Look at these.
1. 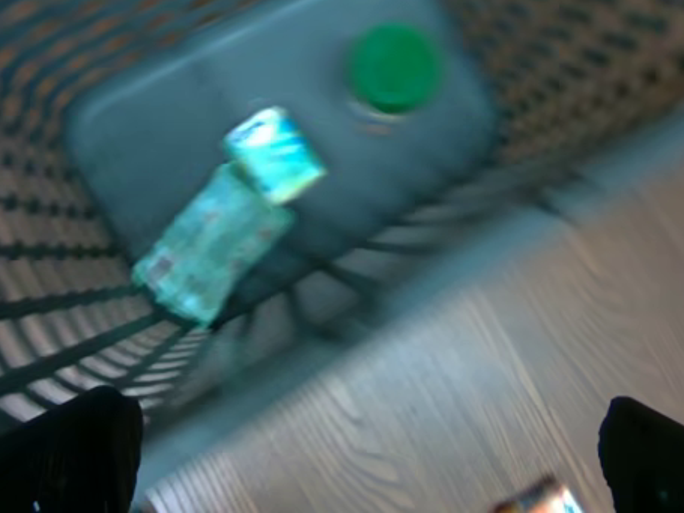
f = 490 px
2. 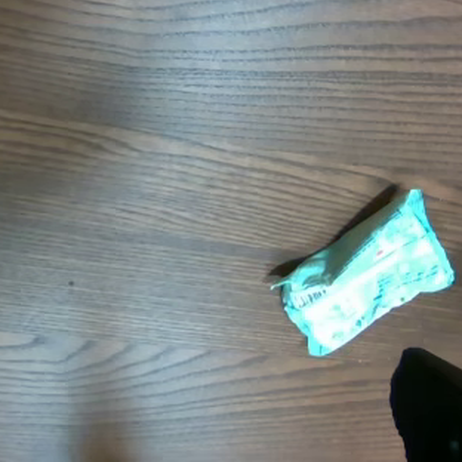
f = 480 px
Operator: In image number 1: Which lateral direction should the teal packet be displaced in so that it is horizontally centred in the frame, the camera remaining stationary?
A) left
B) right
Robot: B)
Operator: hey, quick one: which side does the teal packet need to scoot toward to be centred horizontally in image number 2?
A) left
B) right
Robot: A)
